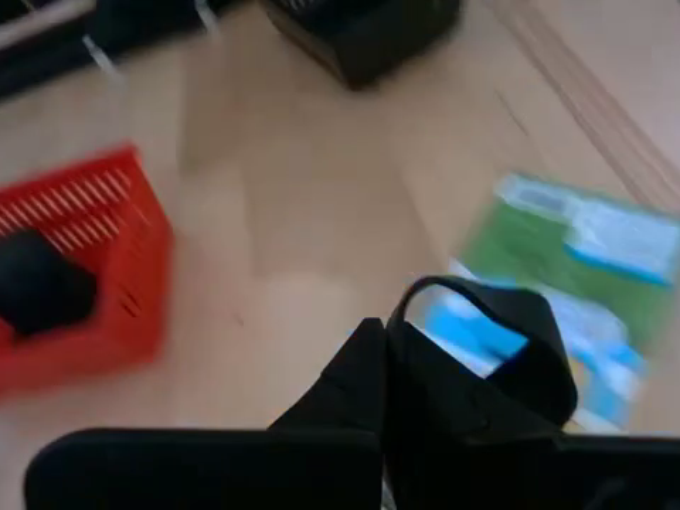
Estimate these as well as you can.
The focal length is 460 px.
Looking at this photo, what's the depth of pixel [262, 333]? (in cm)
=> 22.4 centimeters
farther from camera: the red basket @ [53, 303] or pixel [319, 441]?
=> the red basket @ [53, 303]
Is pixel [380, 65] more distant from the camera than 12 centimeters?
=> yes
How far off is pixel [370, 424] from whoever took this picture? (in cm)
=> 6.0 centimeters
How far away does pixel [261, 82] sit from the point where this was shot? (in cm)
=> 33.7 centimeters
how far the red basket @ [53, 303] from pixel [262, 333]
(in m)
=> 0.115 meters
